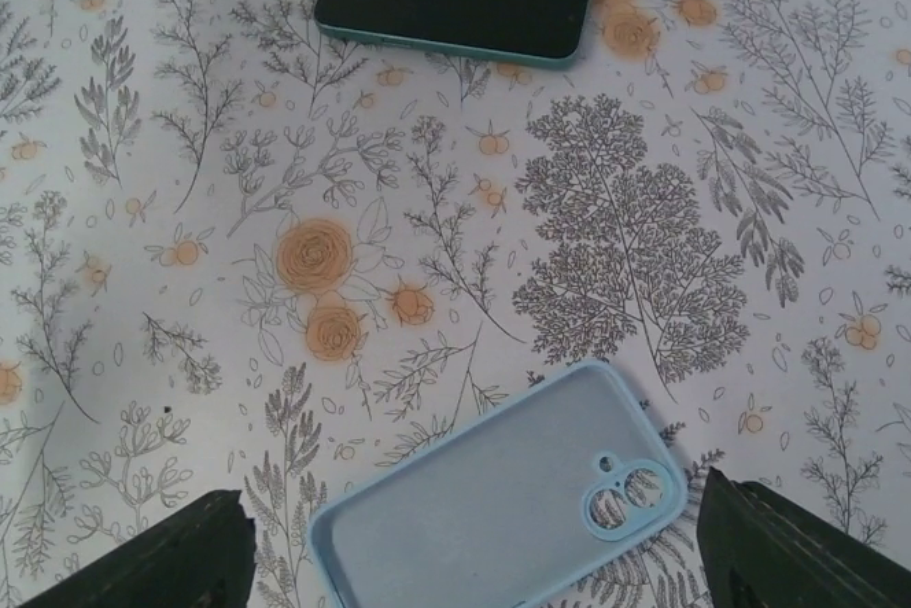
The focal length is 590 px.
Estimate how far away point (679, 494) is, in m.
0.25
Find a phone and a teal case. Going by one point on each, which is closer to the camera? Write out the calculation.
Phone: pixel (494, 18), depth ≈ 31.2 cm
Teal case: pixel (453, 545), depth ≈ 25.2 cm
Depths: 25.2 < 31.2
Closer to the camera: teal case
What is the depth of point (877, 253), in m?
0.27
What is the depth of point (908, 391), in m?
0.26
